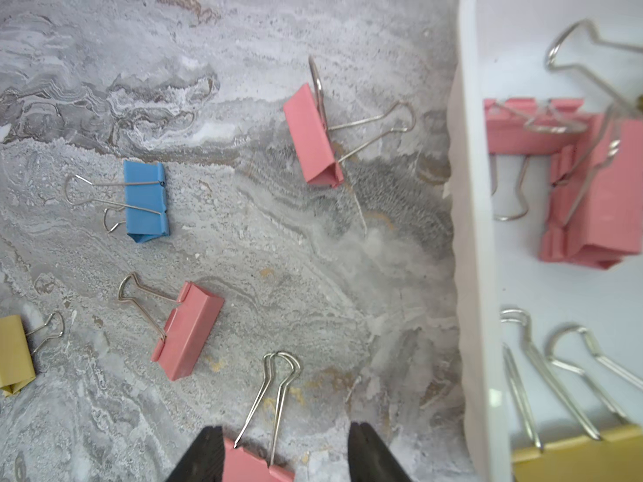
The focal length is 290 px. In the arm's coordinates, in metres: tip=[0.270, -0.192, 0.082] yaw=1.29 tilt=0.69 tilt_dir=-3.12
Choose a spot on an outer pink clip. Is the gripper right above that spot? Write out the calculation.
Outer pink clip: pixel (183, 335)
Where the gripper would land: (317, 389)
Error right in the image ≈ -0.075 m
Error up in the image ≈ 0.027 m
Image right, in the arm's axes = (cos(yaw), sin(yaw)) = (cos(1.29), sin(1.29)) = (0.277, 0.961)
Image up, in the arm's axes = (-sin(yaw), cos(yaw)) = (-0.961, 0.277)
Move = error right × image right + error up × image up = -0.075 × (0.277, 0.961) + 0.027 × (-0.961, 0.277) = (-0.047, -0.065) m
Goal = tip + move = (0.270, -0.192) + (-0.047, -0.065) = (0.223, -0.257) m
Distance to move = √((-0.047)² + (-0.065)²) = 0.080 m
Lined up (within 0.02 m)? 0.080 ≥ 0.02, so no
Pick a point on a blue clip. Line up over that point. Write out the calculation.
Blue clip: pixel (146, 195)
Where the gripper would land: (317, 389)
Error right in the image ≈ -0.112 m
Error up in the image ≈ 0.114 m
Image right, in the arm's axes = (cos(yaw), sin(yaw)) = (cos(1.29), sin(1.29)) = (0.277, 0.961)
Image up, in the arm's axes = (-sin(yaw), cos(yaw)) = (-0.961, 0.277)
Move = error right × image right + error up × image up = -0.112 × (0.277, 0.961) + 0.114 × (-0.961, 0.277) = (-0.141, -0.076) m
Goal = tip + move = (0.270, -0.192) + (-0.141, -0.076) = (0.129, -0.268) m
Distance to move = √((-0.141)² + (-0.076)²) = 0.160 m
Lined up to begin with (within 0.02 m)? 0.160 ≥ 0.02, so no
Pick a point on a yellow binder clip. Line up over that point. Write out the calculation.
Yellow binder clip: pixel (6, 342)
Where the gripper would land: (317, 389)
Error right in the image ≈ -0.223 m
Error up in the image ≈ 0.023 m
Image right, in the arm's axes = (cos(yaw), sin(yaw)) = (cos(1.29), sin(1.29)) = (0.277, 0.961)
Image up, in the arm's axes = (-sin(yaw), cos(yaw)) = (-0.961, 0.277)
Move = error right × image right + error up × image up = -0.223 × (0.277, 0.961) + 0.023 × (-0.961, 0.277) = (-0.084, -0.208) m
Goal = tip + move = (0.270, -0.192) + (-0.084, -0.208) = (0.186, -0.400) m
Distance to move = √((-0.084)² + (-0.208)²) = 0.224 m
Lined up to begin with (within 0.02 m)? 0.224 ≥ 0.02, so no
